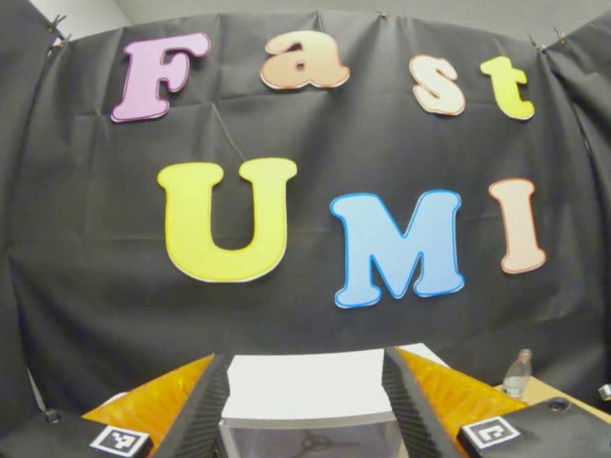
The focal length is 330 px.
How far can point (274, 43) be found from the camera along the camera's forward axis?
0.812 meters

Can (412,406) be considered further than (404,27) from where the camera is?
No

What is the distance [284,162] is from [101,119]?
1.842ft

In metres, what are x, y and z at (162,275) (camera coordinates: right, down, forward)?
(-0.347, 0.134, 0.724)

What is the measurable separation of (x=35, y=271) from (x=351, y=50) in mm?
1175

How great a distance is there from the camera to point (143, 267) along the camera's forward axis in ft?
2.358

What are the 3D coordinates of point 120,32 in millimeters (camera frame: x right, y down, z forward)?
(-625, -746, 761)

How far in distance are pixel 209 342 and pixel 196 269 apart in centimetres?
20.8

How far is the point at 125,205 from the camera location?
731mm

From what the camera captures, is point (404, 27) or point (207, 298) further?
point (404, 27)

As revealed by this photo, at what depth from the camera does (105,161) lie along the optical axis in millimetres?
735

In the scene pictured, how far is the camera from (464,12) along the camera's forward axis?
5.712ft

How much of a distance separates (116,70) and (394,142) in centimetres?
88.1

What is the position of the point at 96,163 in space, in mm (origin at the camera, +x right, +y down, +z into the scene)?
(-569, -194, 729)

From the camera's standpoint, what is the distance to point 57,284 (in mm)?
667

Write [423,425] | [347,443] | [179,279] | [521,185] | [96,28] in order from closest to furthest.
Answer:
[423,425] → [347,443] → [179,279] → [521,185] → [96,28]

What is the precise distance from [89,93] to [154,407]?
1.032m

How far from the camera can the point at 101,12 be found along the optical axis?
1.421 meters

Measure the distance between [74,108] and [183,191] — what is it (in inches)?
19.61

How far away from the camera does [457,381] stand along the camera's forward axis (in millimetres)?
110

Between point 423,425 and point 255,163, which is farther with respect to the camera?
point 255,163

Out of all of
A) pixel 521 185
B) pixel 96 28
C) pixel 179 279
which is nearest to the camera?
pixel 179 279

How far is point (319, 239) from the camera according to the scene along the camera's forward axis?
2.582ft
